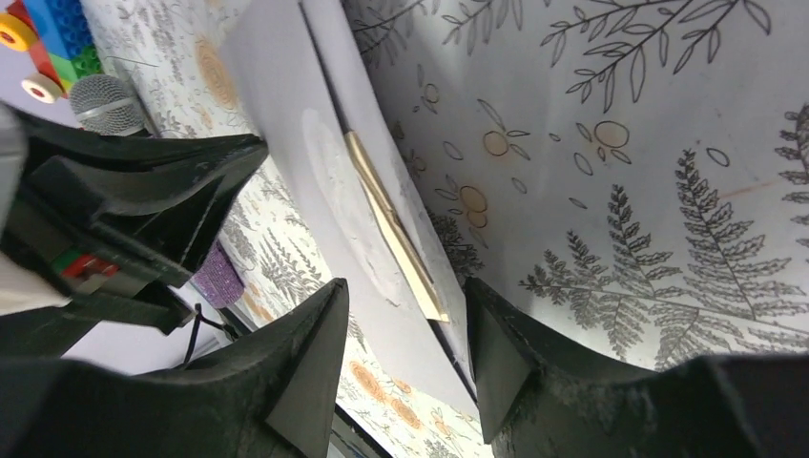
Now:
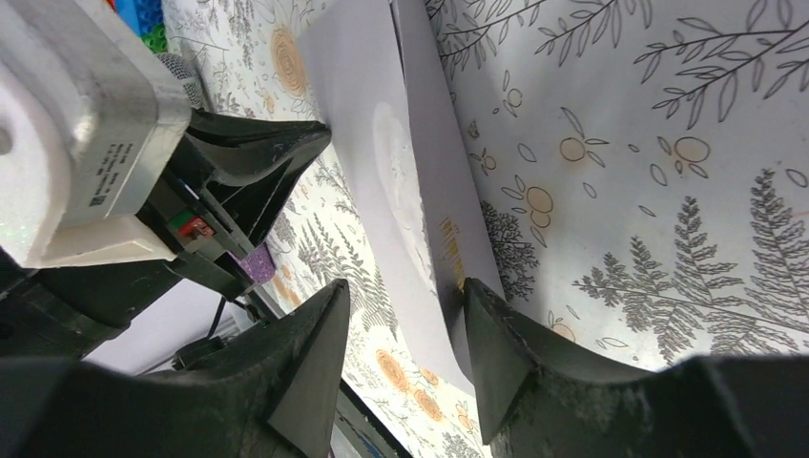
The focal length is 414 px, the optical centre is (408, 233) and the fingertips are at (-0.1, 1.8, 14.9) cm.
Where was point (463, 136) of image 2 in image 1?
[393, 138]
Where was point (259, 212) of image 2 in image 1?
[190, 236]
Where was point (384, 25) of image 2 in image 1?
[297, 27]
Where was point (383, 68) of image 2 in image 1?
[303, 72]
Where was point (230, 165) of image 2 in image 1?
[133, 192]
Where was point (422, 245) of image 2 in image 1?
[372, 253]
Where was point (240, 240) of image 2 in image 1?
[170, 269]
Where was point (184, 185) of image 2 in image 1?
[65, 222]
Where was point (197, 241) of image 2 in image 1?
[92, 281]
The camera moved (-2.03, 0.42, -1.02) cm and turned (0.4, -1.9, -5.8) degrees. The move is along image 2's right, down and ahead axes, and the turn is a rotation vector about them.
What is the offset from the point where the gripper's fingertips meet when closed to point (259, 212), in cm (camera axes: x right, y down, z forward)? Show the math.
Match in image 1: (190, 236)
Lens distortion: small
Corrected for the turn = (190, 236) rotated by (-0.4, 1.9, 5.8) degrees = (208, 218)
Parallax in x = 208 - 259 = -51 px
Pixels from centre = 208 - 408 = -200 px
Depth = (focal length * move right - pixels from centre * move ahead) / parallax = (414 * (-2.03) - (-200) * (-1.02)) / (-51) = (-840.42 - 204) / (-51) = -1044.42 / (-51) = 20.5 cm
Right of the camera = (x - centre x) * depth / focal length = (259 - 408) * 20.5 / 414 = -7.4 cm
Down from the camera = (y - centre y) * depth / focal length = (212 - 233) * 20.5 / 414 = -1.0 cm
Offset = (right, down, depth) - fingertips = (-7.4, -1.0, 20.5) - (-0.1, 1.8, 14.9) = (-7.3, -2.8, 5.6) cm
If I closed now, would that point be between the fingertips? no
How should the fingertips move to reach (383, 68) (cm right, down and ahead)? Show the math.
Match in image 1: (303, 72)
Lens distortion: small
Corrected for the turn = (303, 72) rotated by (-0.4, 1.9, 5.8) degrees = (334, 67)
Parallax in x = 334 - 383 = -49 px
Pixels from centre = 334 - 408 = -74 px
Depth = (focal length * move right - pixels from centre * move ahead) / parallax = (414 * (-2.03) - (-74) * (-1.02)) / (-49) = (-840.42 - 75.48) / (-49) = -915.9 / (-49) = 18.7 cm
Right of the camera = (x - centre x) * depth / focal length = (383 - 408) * 18.7 / 414 = -1.1 cm
Down from the camera = (y - centre y) * depth / focal length = (68 - 233) * 18.7 / 414 = -7.5 cm
Offset = (right, down, depth) - fingertips = (-1.1, -7.5, 18.7) - (-0.1, 1.8, 14.9) = (-1.0, -9.3, 3.8) cm
If I closed now, would that point be between the fingertips? no
